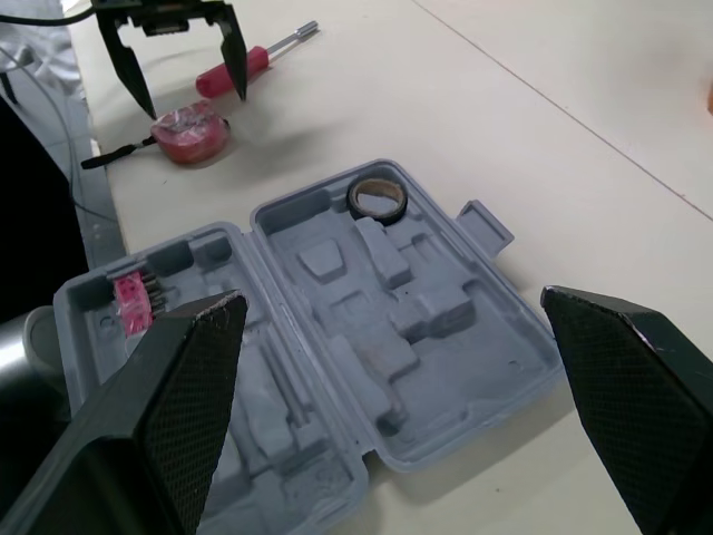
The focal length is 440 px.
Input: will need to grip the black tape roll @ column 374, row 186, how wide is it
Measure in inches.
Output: Probably around 1.8 in.
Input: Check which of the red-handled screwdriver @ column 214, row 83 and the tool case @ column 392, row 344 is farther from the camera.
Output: The red-handled screwdriver, by depth.
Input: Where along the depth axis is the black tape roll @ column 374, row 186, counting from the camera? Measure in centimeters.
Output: I'd estimate 33.0 cm.
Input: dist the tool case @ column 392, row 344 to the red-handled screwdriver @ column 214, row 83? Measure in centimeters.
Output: Around 31.0 cm.
